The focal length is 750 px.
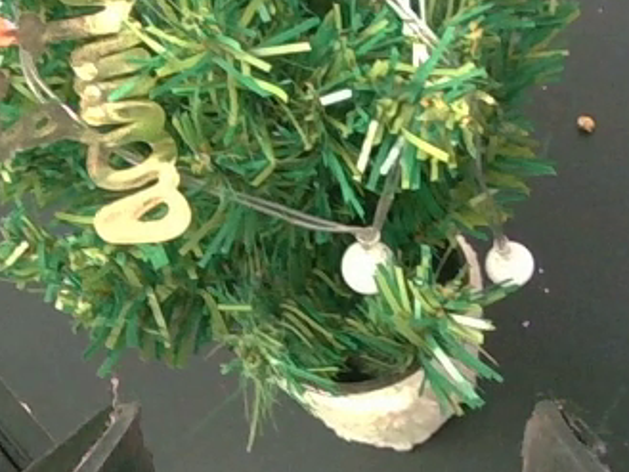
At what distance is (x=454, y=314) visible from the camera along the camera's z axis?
196 millimetres

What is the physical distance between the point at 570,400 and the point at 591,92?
0.201m

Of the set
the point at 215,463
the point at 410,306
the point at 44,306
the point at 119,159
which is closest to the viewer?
the point at 119,159

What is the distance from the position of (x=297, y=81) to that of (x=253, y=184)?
0.026 m

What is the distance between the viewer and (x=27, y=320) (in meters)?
0.468

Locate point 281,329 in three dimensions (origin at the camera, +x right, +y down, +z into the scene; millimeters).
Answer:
(-9, 25, 202)

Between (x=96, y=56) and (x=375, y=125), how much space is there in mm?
69

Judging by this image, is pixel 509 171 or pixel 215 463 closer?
pixel 509 171

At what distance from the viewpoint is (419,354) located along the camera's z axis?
0.216 meters

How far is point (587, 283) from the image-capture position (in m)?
0.371

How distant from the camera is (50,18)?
17.9cm

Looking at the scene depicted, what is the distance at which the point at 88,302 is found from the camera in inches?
8.09

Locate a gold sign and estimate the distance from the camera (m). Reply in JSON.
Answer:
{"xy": [125, 132], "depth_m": 0.172}

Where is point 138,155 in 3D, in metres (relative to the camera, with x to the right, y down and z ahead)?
(-0.041, -0.019, 0.175)

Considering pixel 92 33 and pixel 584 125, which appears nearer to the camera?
pixel 92 33

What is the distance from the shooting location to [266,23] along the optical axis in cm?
17.0

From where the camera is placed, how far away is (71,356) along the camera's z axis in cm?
44.0

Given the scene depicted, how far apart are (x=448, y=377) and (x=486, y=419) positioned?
0.155 meters
